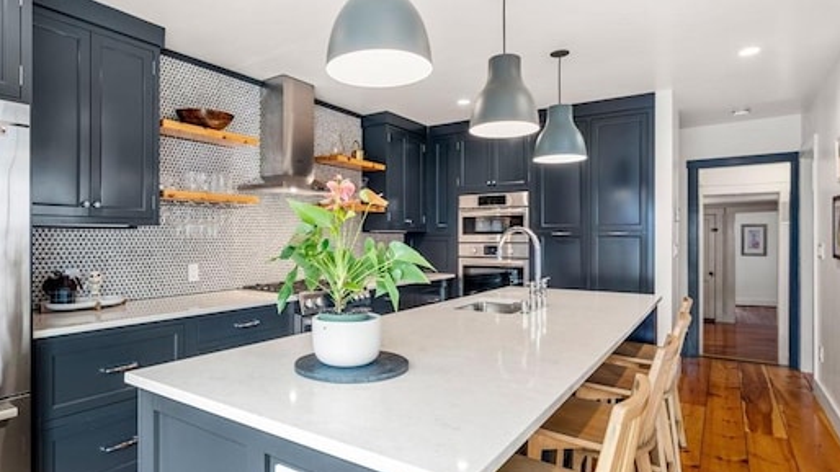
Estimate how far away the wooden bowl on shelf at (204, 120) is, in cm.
327.0
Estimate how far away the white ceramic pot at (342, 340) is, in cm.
144.6
